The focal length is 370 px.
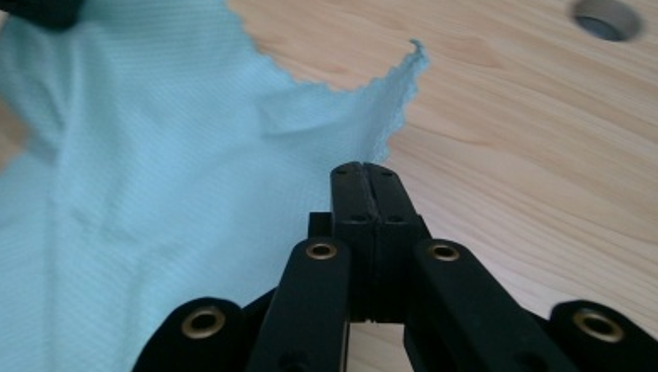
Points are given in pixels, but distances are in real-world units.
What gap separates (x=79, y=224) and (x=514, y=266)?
0.212 meters

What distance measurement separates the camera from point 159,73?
0.661ft

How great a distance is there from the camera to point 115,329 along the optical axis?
159 mm

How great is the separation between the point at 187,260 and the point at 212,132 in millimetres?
72

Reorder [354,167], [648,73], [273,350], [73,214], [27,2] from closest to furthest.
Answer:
[273,350] < [354,167] < [27,2] < [73,214] < [648,73]

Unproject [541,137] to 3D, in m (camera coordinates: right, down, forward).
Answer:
(0.121, -0.028, 0.206)

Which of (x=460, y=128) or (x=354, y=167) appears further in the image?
(x=460, y=128)

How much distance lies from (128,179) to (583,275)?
0.747 feet

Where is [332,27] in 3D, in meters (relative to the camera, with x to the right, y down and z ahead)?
(0.002, -0.110, 0.251)

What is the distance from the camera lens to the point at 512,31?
249mm

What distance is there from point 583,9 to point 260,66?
0.237m

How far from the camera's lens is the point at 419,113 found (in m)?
0.215

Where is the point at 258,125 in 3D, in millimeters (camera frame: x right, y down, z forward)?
(-40, -34, 207)

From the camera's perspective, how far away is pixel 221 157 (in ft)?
0.650

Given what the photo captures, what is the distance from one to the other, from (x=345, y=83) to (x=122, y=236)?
5.90 inches

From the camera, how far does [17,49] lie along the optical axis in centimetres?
18.3

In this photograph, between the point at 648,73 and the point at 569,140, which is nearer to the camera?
the point at 569,140

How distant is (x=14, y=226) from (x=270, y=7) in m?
0.204

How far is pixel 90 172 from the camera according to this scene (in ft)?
0.616

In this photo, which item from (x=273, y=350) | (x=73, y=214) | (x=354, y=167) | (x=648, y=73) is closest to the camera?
(x=273, y=350)

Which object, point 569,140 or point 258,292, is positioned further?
point 569,140

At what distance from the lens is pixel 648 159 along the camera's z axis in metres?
0.199

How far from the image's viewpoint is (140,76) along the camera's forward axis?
0.650 feet
